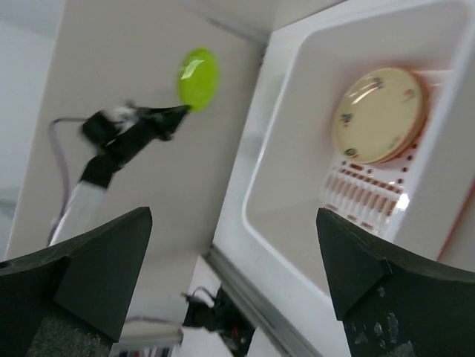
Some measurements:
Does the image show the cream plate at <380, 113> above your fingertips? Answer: yes
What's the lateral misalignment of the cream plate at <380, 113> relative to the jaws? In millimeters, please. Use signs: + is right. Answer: 217
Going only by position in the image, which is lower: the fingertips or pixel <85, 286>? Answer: pixel <85, 286>
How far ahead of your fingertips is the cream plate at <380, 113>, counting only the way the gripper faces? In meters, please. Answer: 0.286
